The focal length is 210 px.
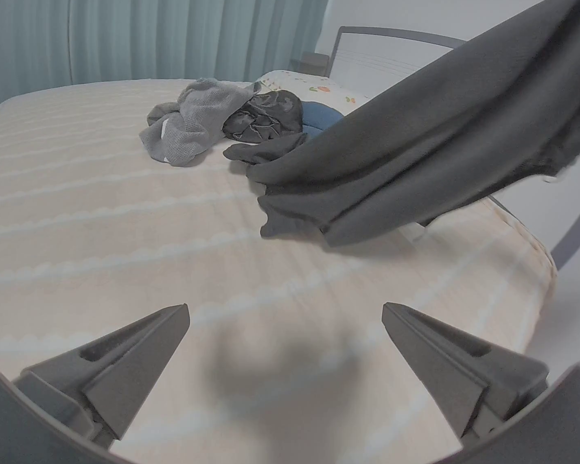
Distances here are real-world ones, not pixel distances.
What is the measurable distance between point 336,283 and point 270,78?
112.2 centimetres

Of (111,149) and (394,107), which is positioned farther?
(111,149)

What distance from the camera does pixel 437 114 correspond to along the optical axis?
118 mm

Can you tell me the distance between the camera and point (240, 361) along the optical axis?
0.15m

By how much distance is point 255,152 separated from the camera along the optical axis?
291mm

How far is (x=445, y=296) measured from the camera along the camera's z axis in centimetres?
23.4

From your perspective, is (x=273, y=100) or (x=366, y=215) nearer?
(x=366, y=215)

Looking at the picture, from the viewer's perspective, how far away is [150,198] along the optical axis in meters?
0.24

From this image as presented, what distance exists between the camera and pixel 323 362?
0.534 feet

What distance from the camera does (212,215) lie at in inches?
9.80

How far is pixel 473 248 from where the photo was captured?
0.32 m

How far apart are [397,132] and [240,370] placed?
218mm

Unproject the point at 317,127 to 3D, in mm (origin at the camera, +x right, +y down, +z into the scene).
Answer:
(64, -237, 441)

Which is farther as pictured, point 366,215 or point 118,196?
point 118,196

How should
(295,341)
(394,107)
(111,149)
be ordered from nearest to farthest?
1. (394,107)
2. (295,341)
3. (111,149)

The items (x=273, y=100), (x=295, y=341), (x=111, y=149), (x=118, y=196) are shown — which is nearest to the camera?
(x=295, y=341)

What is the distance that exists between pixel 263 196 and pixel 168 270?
15.3cm

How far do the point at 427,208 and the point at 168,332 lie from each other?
0.633 feet

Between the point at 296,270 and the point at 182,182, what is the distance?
202mm

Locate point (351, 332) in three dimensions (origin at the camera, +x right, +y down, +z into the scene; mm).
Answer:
(57, 94, 186)

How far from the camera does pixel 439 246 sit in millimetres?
305

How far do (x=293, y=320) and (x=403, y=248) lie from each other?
194 millimetres

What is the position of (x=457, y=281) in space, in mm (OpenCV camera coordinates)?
(240, 77, 256)
